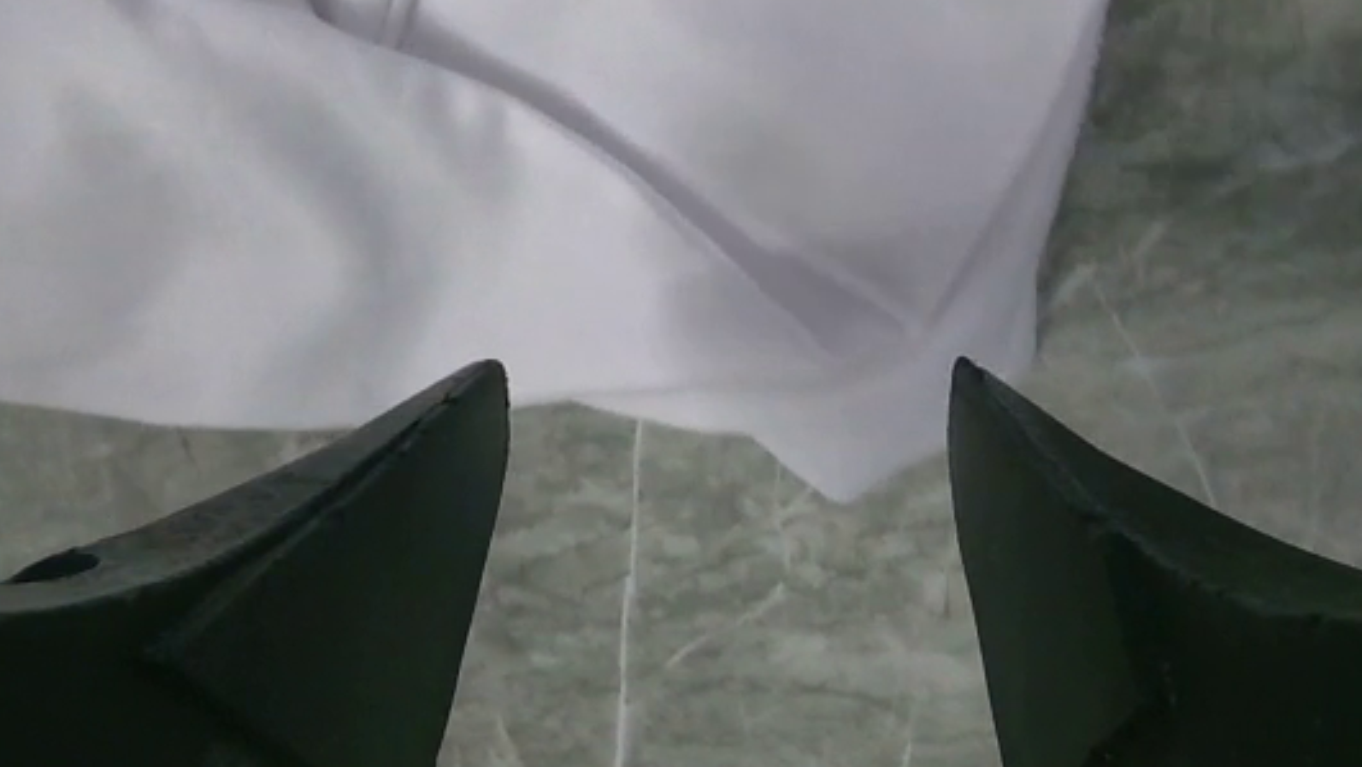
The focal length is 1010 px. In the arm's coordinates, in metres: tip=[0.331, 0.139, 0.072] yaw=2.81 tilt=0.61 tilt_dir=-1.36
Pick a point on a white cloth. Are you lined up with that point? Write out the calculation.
White cloth: at (678, 114)
Spot straight below the gripper: (777, 323)
Gap right in the image ~ -0.017 m
Gap up in the image ~ 0.034 m
Image right, in the arm's axes = (cos(yaw), sin(yaw)) = (cos(2.81), sin(2.81)) = (-0.946, 0.326)
Image up, in the arm's axes = (-sin(yaw), cos(yaw)) = (-0.326, -0.946)
Move = gap right * image right + gap up * image up = -0.017 * (-0.946, 0.326) + 0.034 * (-0.326, -0.946) = (0.005, -0.038) m
Target = tip + move = (0.331, 0.139) + (0.005, -0.038) = (0.336, 0.101) m
Length of the move = sqrt(0.005**2 + (-0.038)**2) = 0.038 m
Lined up (within 0.02 m)? 0.038 >= 0.02, so no
